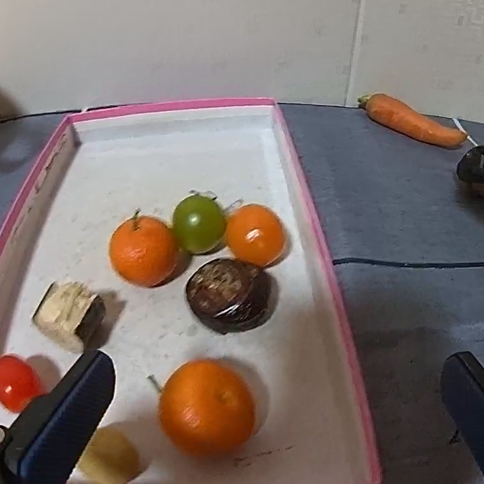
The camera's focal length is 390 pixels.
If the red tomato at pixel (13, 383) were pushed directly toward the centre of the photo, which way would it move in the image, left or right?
right

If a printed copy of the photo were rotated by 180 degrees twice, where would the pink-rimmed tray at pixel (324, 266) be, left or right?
right

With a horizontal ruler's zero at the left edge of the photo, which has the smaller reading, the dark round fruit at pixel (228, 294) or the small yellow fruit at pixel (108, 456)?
the small yellow fruit

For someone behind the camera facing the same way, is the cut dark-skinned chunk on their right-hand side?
no

